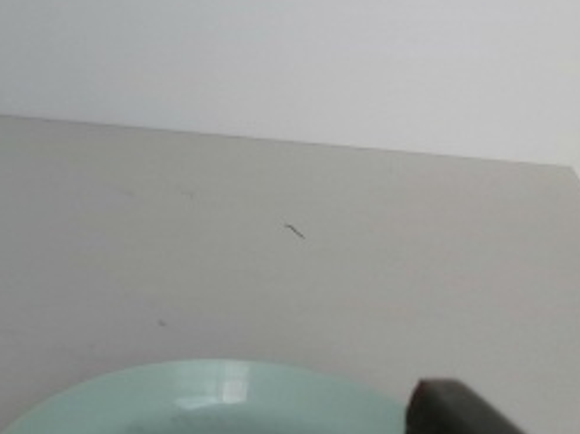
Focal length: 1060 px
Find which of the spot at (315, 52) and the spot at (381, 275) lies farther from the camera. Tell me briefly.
The farther one is the spot at (315, 52).
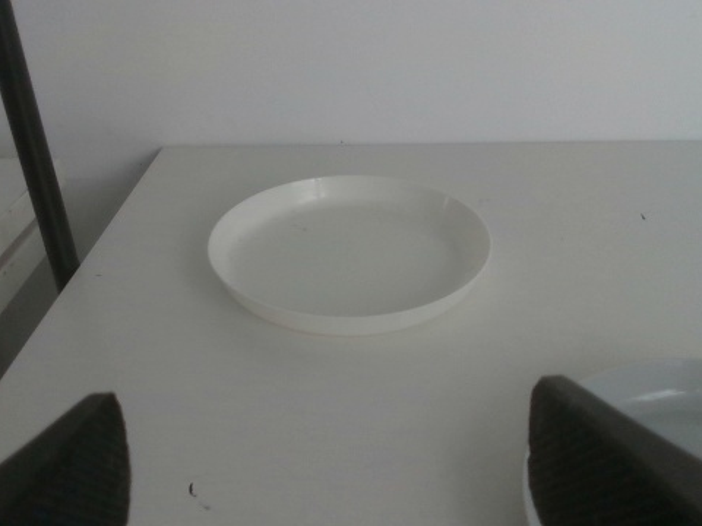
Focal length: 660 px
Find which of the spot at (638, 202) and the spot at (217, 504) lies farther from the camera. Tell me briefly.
The farther one is the spot at (638, 202).
